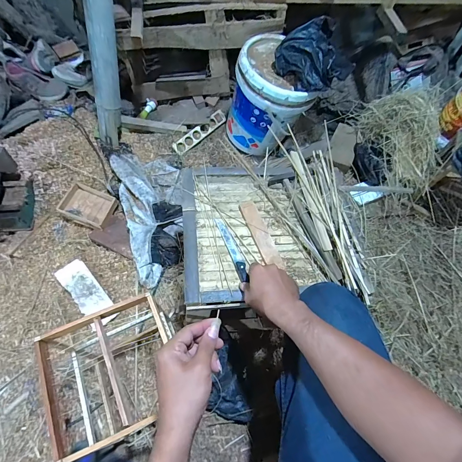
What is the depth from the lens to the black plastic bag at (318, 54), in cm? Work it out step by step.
Edge pixels: (275, 71), (337, 38)
Physical size parallel to the image plane: about 22.6 cm
Size in the image = sqrt((337 - 275)^2 + (71 - 38)^2) = 70 px
Focal length: about 290 px
Depth = focal length * physical size / size in the image = 290 * 22.6 / 70 = 93.6 cm
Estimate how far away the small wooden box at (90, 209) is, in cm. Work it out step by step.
Edge pixels: (63, 197), (111, 216)
Physical size parallel to the image plane: about 17.5 cm
Size in the image = sqrt((111 - 63)^2 + (216 - 197)^2) = 52 px
Depth = focal length * physical size / size in the image = 290 * 17.5 / 52 = 97.6 cm
